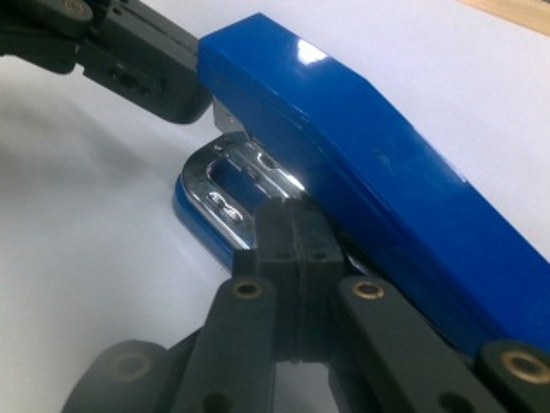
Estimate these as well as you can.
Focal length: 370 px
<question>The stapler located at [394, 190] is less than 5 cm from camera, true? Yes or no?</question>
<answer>no</answer>
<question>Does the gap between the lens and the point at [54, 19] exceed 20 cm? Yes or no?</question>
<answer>no</answer>
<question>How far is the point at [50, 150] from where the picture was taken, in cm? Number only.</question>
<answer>14.8</answer>
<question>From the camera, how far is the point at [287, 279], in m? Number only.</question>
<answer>0.070</answer>
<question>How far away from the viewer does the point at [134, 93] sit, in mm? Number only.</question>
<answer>112</answer>
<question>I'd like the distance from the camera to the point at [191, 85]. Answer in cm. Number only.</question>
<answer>11.2</answer>
